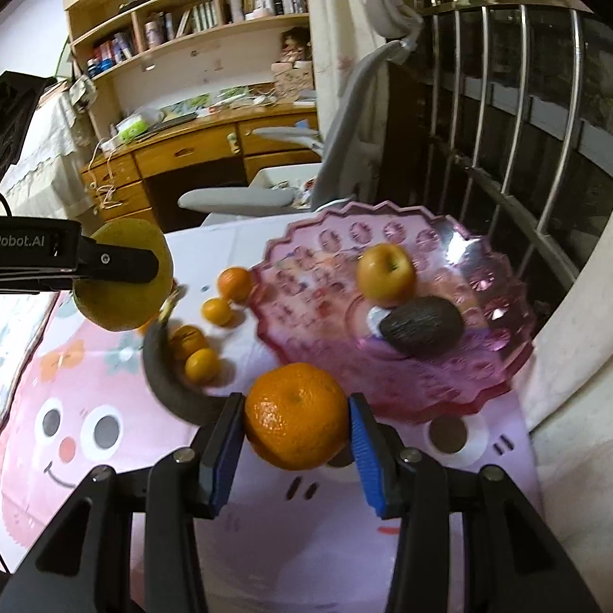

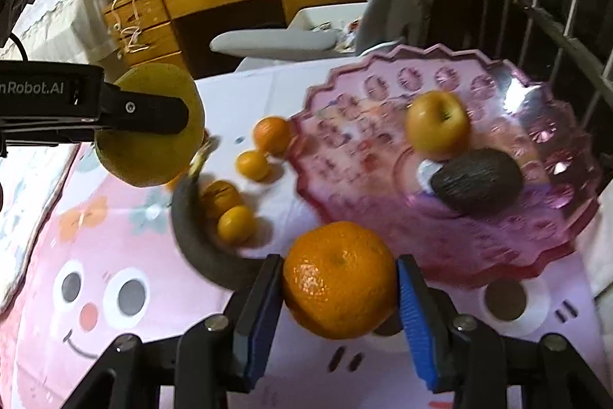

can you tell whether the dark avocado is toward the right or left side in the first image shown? right
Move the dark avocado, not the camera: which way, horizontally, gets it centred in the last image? left
